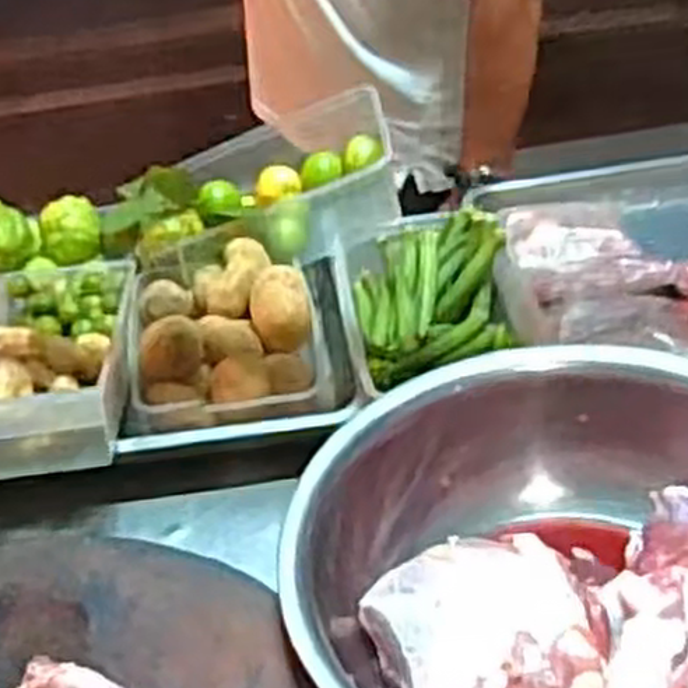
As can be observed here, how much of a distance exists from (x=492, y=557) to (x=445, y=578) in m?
0.033

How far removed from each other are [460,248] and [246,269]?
193 millimetres

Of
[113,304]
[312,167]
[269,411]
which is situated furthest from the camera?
[312,167]

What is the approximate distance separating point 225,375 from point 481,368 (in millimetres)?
218

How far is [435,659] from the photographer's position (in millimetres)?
627

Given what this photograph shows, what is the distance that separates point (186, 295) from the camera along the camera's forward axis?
0.967 meters

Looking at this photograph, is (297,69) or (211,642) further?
(297,69)

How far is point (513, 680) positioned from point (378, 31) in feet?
2.733

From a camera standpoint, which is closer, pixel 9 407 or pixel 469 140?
pixel 9 407

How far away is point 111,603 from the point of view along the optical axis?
658 millimetres

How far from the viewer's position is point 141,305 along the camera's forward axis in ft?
3.161

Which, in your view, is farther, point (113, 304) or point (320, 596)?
point (113, 304)

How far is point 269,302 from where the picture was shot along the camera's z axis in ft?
2.973

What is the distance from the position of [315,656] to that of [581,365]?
296 mm

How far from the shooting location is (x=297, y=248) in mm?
1030

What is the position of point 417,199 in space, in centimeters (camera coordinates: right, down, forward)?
(9.3, -17.9, 137.4)

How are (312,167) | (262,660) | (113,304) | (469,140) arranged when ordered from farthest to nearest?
1. (469,140)
2. (312,167)
3. (113,304)
4. (262,660)

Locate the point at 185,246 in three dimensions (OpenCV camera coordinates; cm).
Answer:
(-14.2, -8.5, 98.7)

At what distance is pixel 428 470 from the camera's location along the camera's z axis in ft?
2.512

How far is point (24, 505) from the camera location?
0.885m

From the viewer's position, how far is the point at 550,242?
40.85 inches

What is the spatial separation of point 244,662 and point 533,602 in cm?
17.6

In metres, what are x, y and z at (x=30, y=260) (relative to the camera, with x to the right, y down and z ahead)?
(-0.294, -0.076, 1.035)
